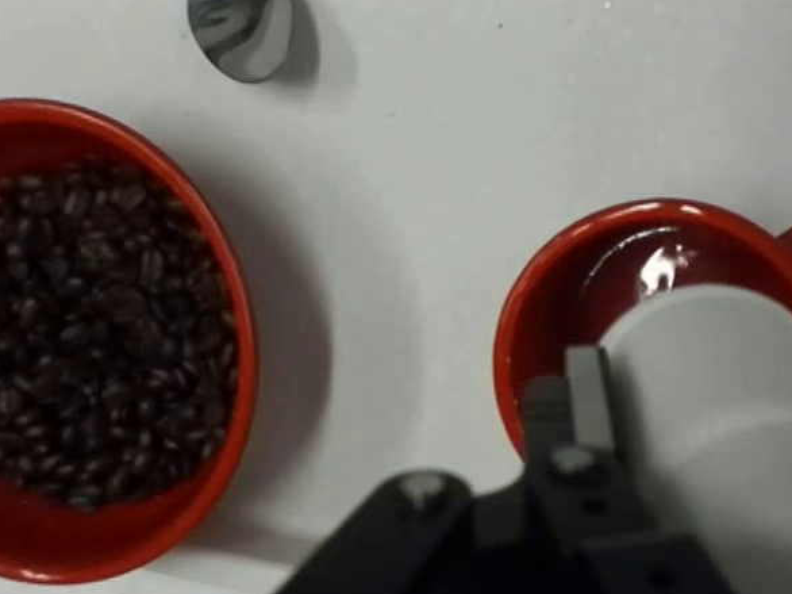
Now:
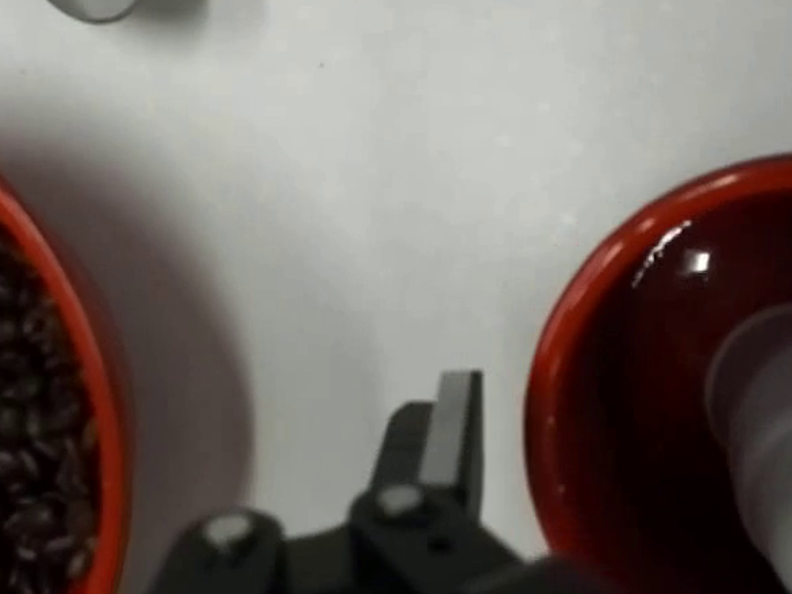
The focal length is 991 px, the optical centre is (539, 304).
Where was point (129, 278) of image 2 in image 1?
[251, 257]
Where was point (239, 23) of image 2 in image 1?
[339, 86]
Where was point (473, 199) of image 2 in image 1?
[489, 208]
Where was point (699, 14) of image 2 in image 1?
[642, 89]
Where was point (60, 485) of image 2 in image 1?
[199, 393]
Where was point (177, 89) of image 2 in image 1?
[292, 129]
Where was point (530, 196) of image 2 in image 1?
[527, 208]
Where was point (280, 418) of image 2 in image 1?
[349, 358]
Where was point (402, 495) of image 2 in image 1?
on the gripper
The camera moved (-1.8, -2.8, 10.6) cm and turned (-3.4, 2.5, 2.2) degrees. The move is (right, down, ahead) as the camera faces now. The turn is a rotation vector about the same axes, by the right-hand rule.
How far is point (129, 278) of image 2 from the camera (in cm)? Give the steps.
Same point in image 1: (251, 257)
Lens distortion: small
With the camera's turn undone = (251, 257) rotated by (3.4, -2.5, -2.2) degrees = (199, 209)
Parallax in x = 199 - 129 = 70 px
Pixels from centre = 199 - 539 = -340 px
Depth = (focal length * move right - pixels from centre * move ahead) / parallax = (991 * (-1.8) - (-340) * 10.6) / 70 = (-1783.8 - (-3604)) / 70 = 1820.2 / 70 = 26.0 cm
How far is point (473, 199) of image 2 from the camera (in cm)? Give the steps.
Same point in image 1: (489, 208)
Lens distortion: small
With the camera's turn undone = (489, 208) rotated by (3.4, -2.5, -2.2) degrees = (440, 151)
Parallax in y = 151 - 199 = -48 px
Pixels from centre = 151 - 304 = -153 px
Depth = (focal length * move down - pixels from centre * move ahead) / parallax = (991 * (-2.8) - (-153) * 10.6) / (-48) = (-2774.8 - (-1621.8)) / (-48) = -1153 / (-48) = 24.0 cm
